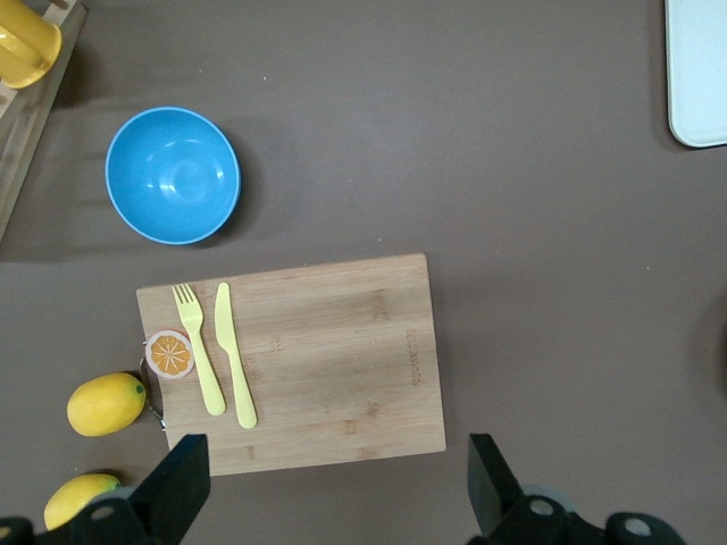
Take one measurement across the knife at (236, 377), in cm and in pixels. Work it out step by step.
True size ≈ 16.6 cm
Edges: (218, 290), (247, 428)
Apparent size = sqrt((247 - 218)^2 + (428 - 290)^2) = 141 px
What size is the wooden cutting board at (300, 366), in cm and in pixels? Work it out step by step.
True size ≈ 32.3 cm
Edges: (160, 383), (435, 351)
Apparent size = sqrt((435 - 160)^2 + (383 - 351)^2) = 277 px
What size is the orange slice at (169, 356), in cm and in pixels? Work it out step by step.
True size ≈ 5.5 cm
Edges: (169, 330), (169, 377)
Apparent size = 377 - 330 = 47 px
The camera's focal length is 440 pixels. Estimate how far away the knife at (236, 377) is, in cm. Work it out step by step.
Depth = focal length * true size / apparent size = 440 * 16.6 / 141 = 51.8 cm
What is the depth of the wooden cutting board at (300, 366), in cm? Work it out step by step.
Depth = focal length * true size / apparent size = 440 * 32.3 / 277 = 51.3 cm
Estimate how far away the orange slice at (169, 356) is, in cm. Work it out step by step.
Depth = focal length * true size / apparent size = 440 * 5.5 / 47 = 51.5 cm
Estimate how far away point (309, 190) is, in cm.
49.1
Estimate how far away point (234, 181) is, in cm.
45.6
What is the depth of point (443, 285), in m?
0.505
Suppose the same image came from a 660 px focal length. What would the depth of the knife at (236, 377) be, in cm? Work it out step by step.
Depth = focal length * true size / apparent size = 660 * 16.6 / 141 = 77.7 cm
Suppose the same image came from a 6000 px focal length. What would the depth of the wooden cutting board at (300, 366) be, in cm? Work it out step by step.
Depth = focal length * true size / apparent size = 6000 * 32.3 / 277 = 699.6 cm
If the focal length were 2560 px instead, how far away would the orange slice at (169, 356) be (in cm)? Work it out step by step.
Depth = focal length * true size / apparent size = 2560 * 5.5 / 47 = 299.6 cm
